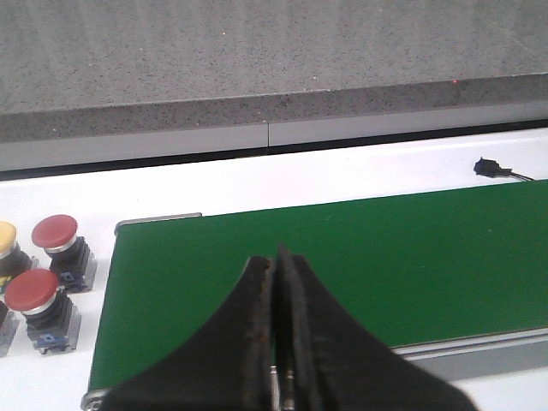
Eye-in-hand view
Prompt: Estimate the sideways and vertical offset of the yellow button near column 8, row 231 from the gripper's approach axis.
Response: 23.2 centimetres to the left / 9.7 centimetres down

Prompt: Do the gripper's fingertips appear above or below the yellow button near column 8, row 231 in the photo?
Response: below

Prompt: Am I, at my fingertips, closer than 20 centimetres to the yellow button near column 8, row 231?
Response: no

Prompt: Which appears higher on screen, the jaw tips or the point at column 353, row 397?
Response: the jaw tips

